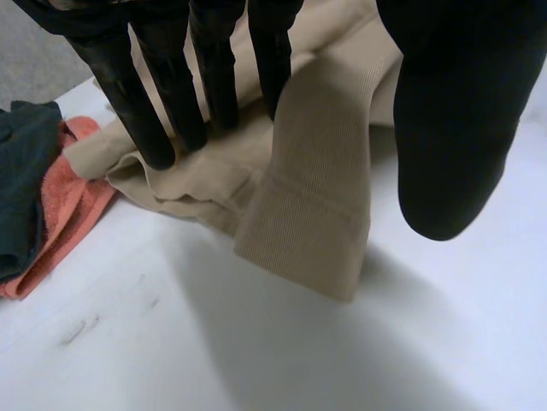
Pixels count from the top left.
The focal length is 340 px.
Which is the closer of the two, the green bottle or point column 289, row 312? I don't see any green bottle in this image.
Checking: how far is point column 99, row 225 from my camera right now? 10.1 inches
So how far away from us is the orange cloth in this picture? 9.8 inches
